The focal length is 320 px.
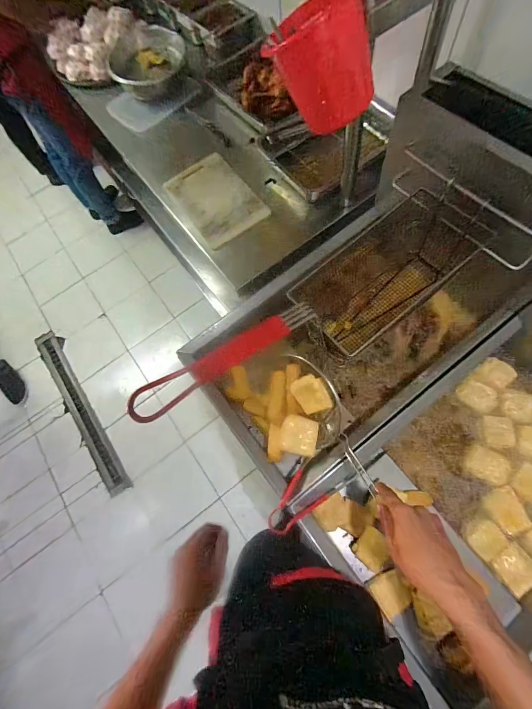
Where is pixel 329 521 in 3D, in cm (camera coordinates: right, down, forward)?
(12.3, 32.3, 62.5)

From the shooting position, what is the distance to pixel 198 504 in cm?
150.9

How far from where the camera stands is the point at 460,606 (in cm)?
35.1

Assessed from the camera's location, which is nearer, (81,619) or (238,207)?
(238,207)

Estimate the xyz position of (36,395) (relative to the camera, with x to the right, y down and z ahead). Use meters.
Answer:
(-1.243, 0.222, 1.756)

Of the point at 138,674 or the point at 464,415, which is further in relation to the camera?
the point at 464,415

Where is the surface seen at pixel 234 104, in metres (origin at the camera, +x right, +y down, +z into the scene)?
(-0.097, -0.779, 1.007)

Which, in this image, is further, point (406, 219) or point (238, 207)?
point (238, 207)

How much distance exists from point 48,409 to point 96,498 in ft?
1.741

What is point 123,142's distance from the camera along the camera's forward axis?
1.095 metres

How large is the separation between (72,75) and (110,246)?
1.032 m

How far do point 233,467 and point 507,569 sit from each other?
45.31 inches

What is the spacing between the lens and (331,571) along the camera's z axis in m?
0.517

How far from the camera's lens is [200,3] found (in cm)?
117.4

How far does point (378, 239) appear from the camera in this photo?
0.710 m

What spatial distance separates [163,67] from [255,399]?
3.882 feet

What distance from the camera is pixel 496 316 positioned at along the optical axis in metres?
0.682

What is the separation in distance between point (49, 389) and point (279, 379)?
1662 millimetres

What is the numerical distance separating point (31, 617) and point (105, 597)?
10.98 inches

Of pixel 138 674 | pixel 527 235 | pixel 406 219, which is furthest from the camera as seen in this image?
pixel 406 219

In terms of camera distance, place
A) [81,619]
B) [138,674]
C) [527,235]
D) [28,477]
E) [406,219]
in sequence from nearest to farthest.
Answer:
[138,674] → [527,235] → [406,219] → [81,619] → [28,477]

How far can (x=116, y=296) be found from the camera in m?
1.838

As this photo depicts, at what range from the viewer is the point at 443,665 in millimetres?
519
